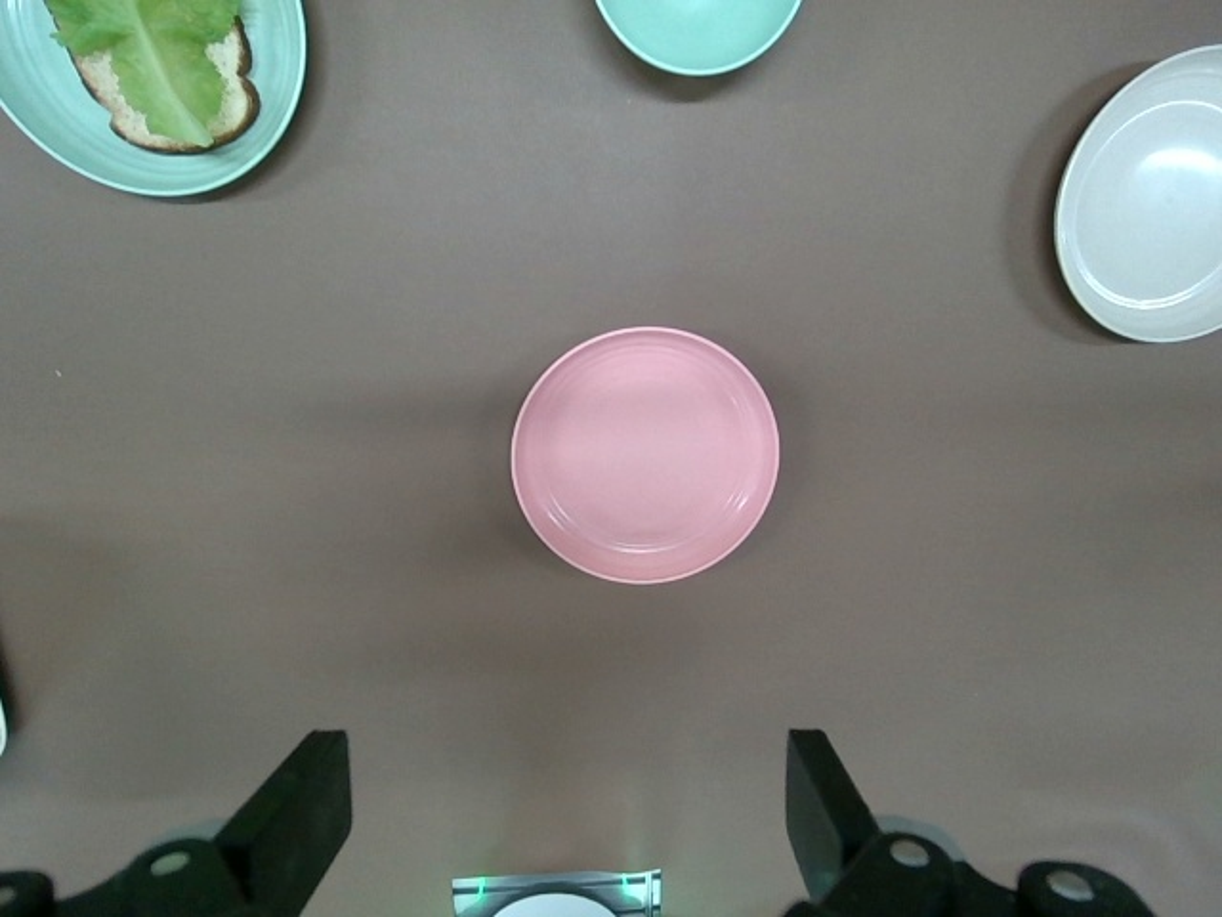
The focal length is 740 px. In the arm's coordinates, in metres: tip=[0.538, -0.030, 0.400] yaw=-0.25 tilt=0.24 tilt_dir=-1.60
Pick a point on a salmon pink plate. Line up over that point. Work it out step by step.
Salmon pink plate: at (646, 453)
Going straight down, the gripper lands at: (571, 377)
Gap right in the image ~ 0.055 m
Gap up in the image ~ -0.061 m
Image right, in the arm's axes = (cos(yaw), sin(yaw)) = (cos(-0.25), sin(-0.25)) = (0.969, -0.247)
Image up, in the arm's axes = (-sin(yaw), cos(yaw)) = (0.247, 0.969)
Move = gap right * image right + gap up * image up = 0.055 * (0.969, -0.247) + (-0.061) * (0.247, 0.969) = (0.038, -0.073) m
New position = tip + move = (0.538, -0.030) + (0.038, -0.073) = (0.576, -0.103) m
Length of the move = sqrt(0.038**2 + (-0.073)**2) = 0.082 m
Lined up before moving (within 0.02 m)? 0.082 >= 0.02, so no
